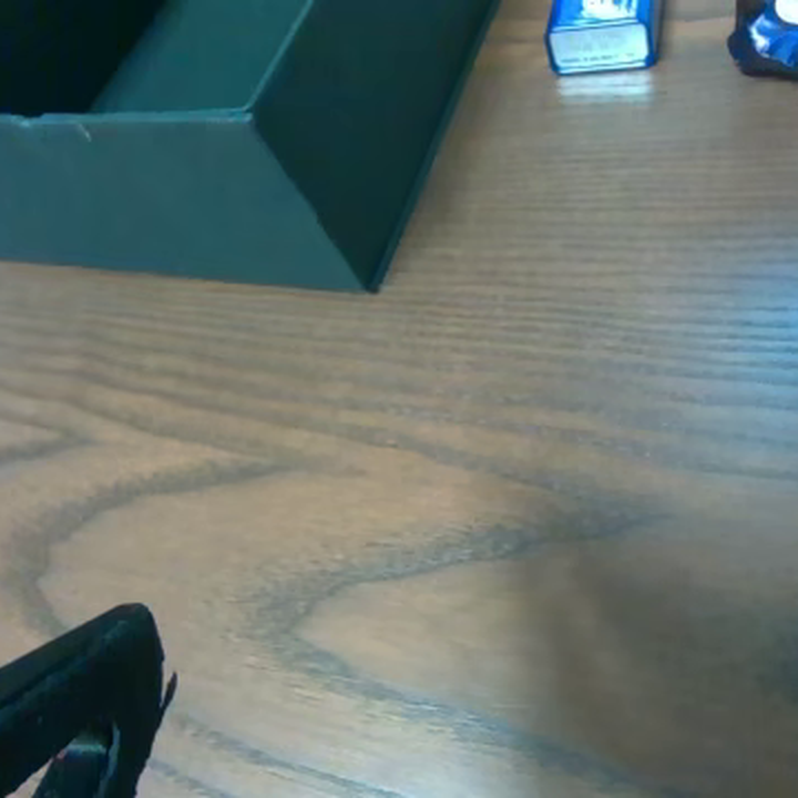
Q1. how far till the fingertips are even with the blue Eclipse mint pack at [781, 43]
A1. 19 centimetres

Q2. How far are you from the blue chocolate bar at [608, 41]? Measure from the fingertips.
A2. 24 centimetres

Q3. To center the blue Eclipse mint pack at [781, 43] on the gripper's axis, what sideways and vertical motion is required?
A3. 9 centimetres right; 8 centimetres up

